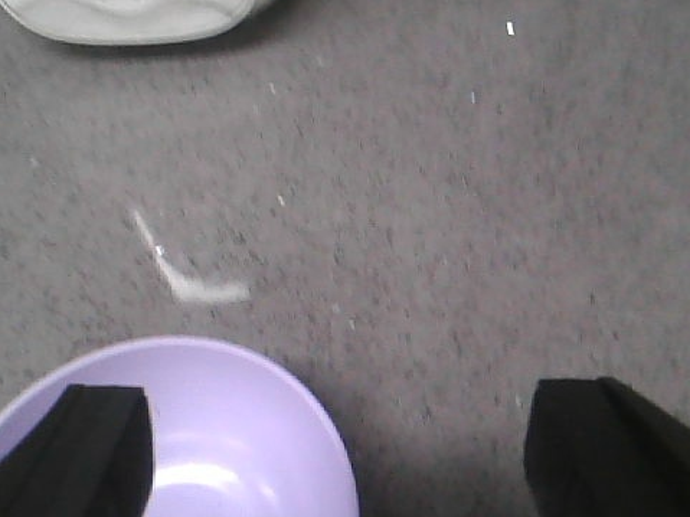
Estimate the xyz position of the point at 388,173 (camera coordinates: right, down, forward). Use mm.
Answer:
(24, -47, 390)

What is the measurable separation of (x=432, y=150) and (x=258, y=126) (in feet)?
0.331

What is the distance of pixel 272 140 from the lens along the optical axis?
403 millimetres

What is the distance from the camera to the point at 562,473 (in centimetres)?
9.8

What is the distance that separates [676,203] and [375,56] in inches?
7.69

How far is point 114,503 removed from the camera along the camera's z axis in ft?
0.312

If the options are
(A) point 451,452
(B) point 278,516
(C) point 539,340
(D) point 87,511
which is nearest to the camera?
(D) point 87,511

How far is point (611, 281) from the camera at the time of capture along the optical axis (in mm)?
352

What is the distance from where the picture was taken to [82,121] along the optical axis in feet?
1.350

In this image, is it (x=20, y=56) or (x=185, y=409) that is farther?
(x=20, y=56)

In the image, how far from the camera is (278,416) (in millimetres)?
266

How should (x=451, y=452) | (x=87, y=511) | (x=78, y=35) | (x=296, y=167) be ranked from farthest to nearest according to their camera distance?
(x=78, y=35)
(x=296, y=167)
(x=451, y=452)
(x=87, y=511)

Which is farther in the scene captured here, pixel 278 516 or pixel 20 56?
pixel 20 56

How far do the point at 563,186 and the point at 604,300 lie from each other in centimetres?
7.2

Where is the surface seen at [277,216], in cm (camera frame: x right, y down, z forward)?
(-3.5, -2.2, 37.2)

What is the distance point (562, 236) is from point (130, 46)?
0.948 ft

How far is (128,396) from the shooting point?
106mm

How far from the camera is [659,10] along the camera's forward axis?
0.474 metres

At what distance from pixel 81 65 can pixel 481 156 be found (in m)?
0.251

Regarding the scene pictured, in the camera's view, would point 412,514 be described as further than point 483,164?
No

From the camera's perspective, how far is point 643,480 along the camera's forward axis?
8.9cm

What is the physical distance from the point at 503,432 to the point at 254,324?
4.78 inches

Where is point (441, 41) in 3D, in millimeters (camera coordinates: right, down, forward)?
(62, -140, 455)
